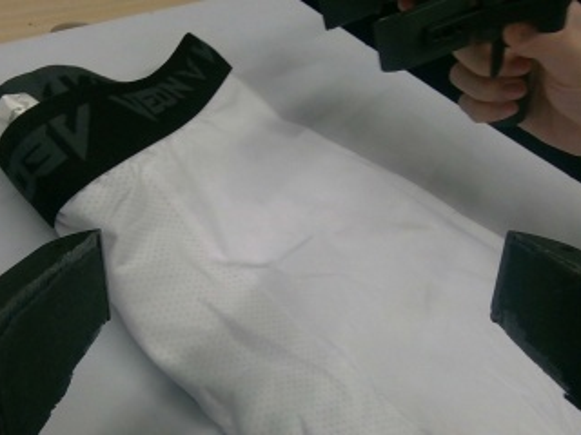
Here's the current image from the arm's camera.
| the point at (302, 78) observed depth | 332 mm. |
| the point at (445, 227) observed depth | 274 mm. |
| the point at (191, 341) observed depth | 156 mm. |
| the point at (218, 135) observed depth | 245 mm. |
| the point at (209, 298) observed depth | 171 mm. |
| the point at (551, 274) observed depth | 77 mm. |
